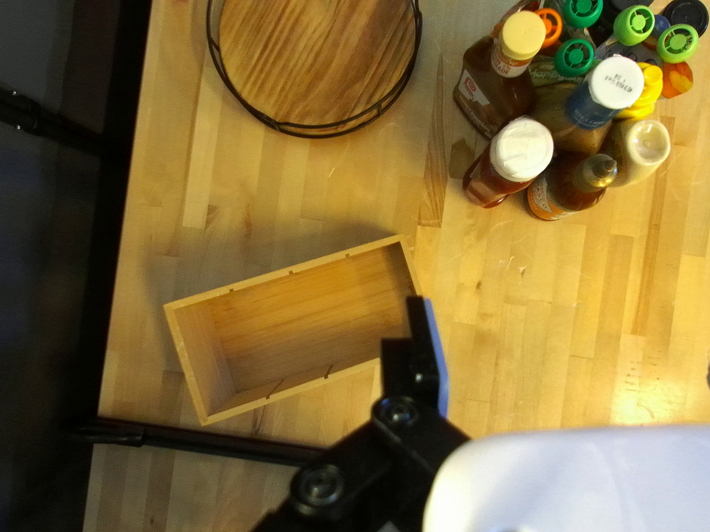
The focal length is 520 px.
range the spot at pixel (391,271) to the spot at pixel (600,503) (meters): 0.540
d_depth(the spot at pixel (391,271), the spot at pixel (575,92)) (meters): 0.172
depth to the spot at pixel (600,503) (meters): 0.068
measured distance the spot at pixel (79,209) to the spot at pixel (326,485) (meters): 0.814
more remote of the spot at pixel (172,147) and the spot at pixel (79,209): spot at pixel (79,209)
